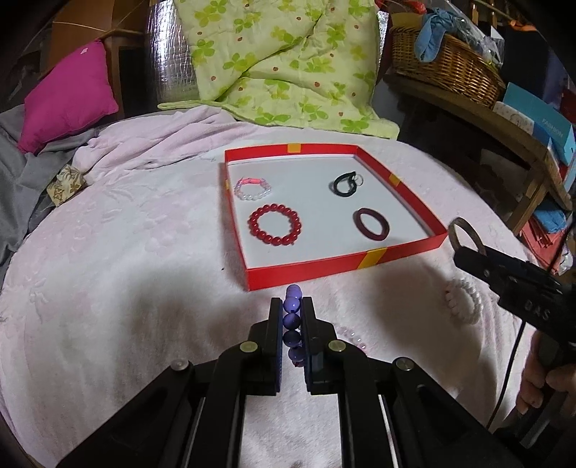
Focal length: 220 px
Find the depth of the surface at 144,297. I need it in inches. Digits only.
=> 7.0
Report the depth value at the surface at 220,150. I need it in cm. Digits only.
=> 44.3
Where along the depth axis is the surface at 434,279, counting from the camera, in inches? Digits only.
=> 8.6
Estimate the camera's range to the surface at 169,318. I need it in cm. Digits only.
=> 17.0
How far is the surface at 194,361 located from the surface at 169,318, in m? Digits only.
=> 0.047
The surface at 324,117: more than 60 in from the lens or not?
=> No
